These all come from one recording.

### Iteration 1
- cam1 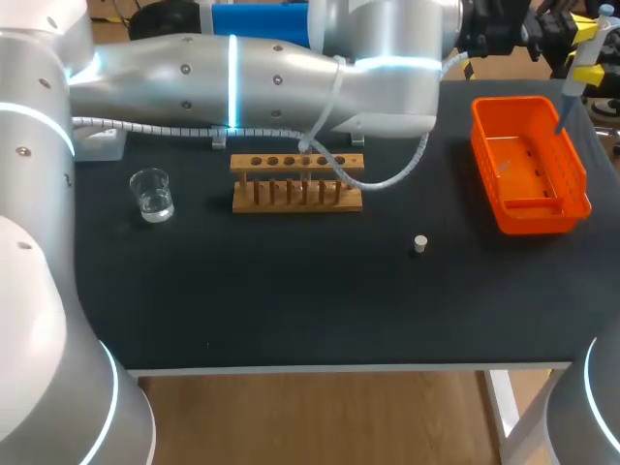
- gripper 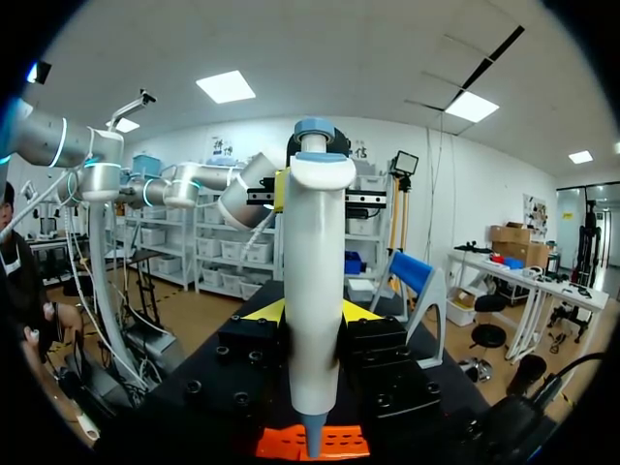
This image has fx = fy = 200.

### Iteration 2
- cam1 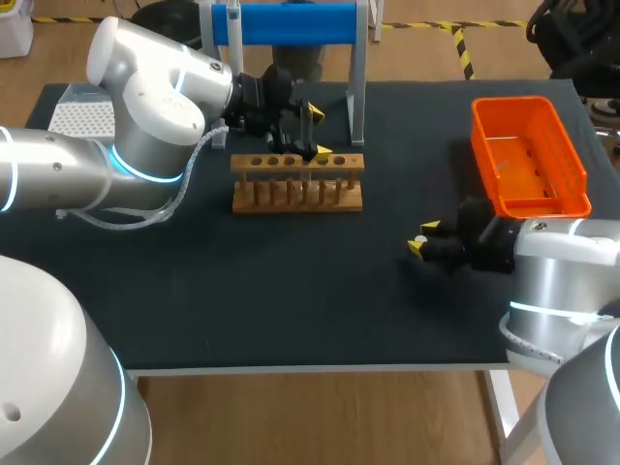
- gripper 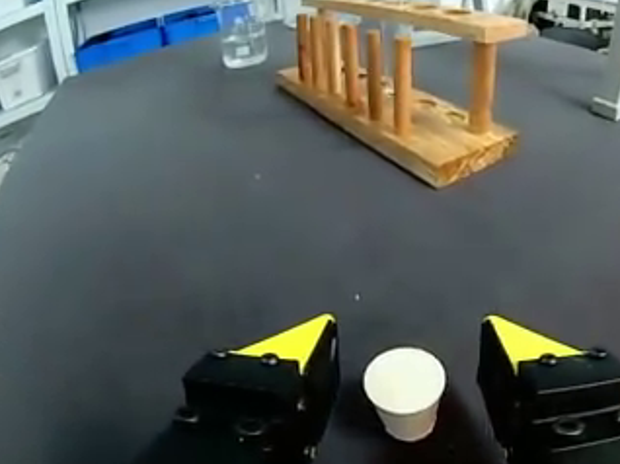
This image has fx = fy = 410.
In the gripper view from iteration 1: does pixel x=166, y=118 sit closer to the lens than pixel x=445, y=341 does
No
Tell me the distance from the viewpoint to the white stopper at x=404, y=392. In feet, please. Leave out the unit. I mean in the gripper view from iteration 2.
0.3
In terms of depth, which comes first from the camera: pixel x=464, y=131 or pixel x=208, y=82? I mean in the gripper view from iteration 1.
pixel x=208, y=82
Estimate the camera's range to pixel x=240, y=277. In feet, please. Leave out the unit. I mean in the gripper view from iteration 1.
7.5
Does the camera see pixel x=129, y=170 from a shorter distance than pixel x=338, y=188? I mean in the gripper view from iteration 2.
No
